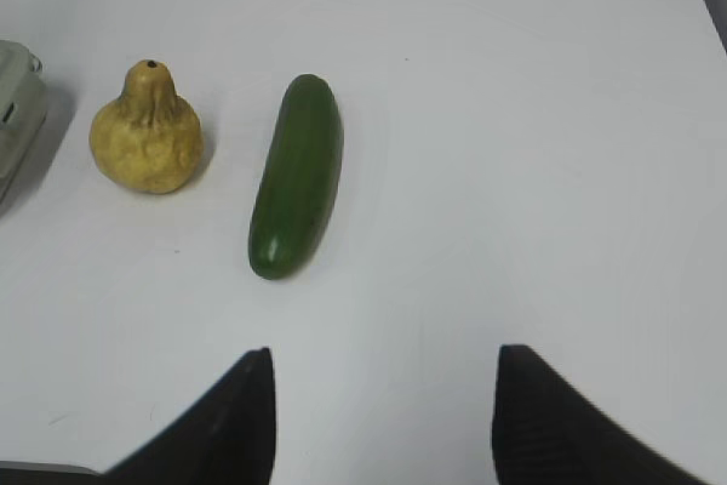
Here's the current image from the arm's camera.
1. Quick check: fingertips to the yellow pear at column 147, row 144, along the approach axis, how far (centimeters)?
Something like 29.1 centimeters.
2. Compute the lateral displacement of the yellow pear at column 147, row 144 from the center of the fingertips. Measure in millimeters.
It's 149 millimeters to the left.
